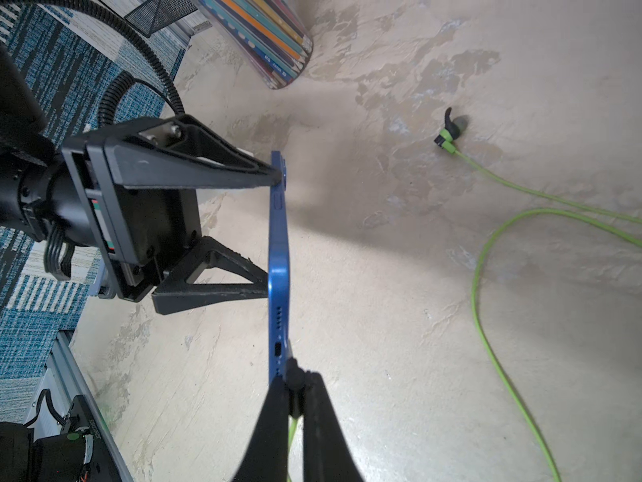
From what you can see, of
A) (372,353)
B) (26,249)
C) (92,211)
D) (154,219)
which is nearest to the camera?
(92,211)

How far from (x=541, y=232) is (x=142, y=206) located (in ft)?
0.859

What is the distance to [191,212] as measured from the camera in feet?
0.672

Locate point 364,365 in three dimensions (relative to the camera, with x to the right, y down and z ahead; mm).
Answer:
(35, 97, 231)

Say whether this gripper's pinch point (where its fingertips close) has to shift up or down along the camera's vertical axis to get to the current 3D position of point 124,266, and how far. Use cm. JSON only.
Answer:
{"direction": "up", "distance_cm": 3.4}

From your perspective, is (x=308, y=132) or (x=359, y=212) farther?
(x=308, y=132)

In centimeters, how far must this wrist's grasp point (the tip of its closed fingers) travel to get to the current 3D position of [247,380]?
22.1

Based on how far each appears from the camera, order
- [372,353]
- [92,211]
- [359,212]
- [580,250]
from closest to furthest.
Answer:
[92,211], [580,250], [372,353], [359,212]

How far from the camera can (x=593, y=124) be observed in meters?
0.202

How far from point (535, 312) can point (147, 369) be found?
454 millimetres

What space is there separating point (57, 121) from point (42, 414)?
54.2 centimetres

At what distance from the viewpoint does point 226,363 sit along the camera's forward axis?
1.000 feet

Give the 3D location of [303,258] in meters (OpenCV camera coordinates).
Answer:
(-0.021, 0.017, 0.290)

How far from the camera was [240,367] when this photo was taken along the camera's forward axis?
29.3 cm

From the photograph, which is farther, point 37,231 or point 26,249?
point 26,249

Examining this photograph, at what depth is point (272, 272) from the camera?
0.319ft

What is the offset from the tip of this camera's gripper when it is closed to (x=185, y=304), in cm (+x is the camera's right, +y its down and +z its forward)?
(-8.5, -0.9, 8.4)

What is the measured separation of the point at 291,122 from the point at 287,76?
0.063 m

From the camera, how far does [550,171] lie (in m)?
0.206

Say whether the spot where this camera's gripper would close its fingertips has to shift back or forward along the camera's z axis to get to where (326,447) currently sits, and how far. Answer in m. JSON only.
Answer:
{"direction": "back", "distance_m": 0.030}

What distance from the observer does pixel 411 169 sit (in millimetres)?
257

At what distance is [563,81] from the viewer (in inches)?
8.54

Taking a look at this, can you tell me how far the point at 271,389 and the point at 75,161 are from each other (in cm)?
14.7

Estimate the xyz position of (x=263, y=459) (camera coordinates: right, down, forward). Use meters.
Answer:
(-0.013, 0.046, 0.060)

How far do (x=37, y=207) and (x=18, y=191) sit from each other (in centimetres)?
2.2

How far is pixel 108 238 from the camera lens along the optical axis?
0.151 metres

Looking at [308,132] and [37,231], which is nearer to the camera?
[37,231]
